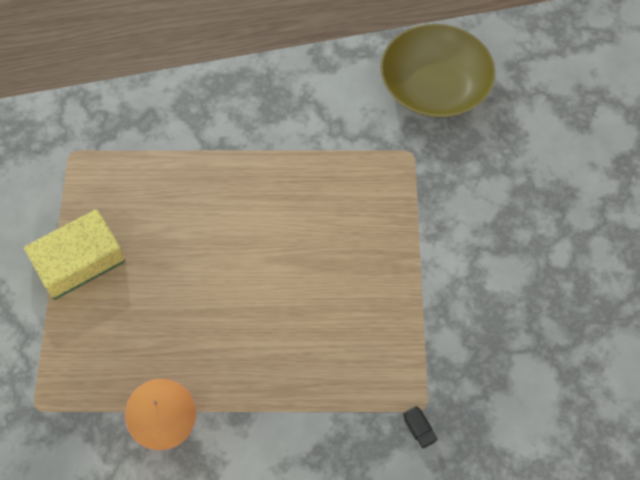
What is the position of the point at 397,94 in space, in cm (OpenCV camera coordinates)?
(9.8, -18.4, 124.2)

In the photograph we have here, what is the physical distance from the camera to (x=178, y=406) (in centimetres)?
100.5

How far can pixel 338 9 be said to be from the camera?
2.320 meters

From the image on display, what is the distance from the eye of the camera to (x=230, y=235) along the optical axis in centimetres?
116.6

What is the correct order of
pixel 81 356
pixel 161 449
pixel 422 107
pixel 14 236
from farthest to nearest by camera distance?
pixel 422 107 > pixel 14 236 > pixel 81 356 > pixel 161 449

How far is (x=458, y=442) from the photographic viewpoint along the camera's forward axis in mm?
1052

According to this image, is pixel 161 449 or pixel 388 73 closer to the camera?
pixel 161 449

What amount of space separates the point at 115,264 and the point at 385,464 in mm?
385

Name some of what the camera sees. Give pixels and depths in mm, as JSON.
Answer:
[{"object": "bowl", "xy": [437, 70], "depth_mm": 1275}, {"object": "sponge", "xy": [75, 254], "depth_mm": 1111}]

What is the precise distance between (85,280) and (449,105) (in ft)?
1.643

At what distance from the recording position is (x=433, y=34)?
4.192 ft

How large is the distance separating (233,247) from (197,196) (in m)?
0.084

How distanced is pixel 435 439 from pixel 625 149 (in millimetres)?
455

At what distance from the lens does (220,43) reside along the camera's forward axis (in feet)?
7.455

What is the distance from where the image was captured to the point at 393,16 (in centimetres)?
231.1

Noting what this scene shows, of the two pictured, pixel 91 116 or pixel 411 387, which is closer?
pixel 411 387

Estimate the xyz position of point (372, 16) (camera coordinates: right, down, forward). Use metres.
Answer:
(0.124, -0.526, 2.310)

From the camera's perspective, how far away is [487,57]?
125.2cm
